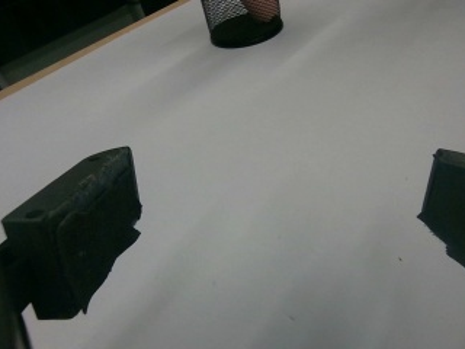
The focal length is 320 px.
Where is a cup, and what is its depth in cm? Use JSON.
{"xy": [241, 21], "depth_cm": 34.3}
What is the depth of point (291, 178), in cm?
18.5
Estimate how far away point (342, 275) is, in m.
0.137
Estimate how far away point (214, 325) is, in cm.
13.2
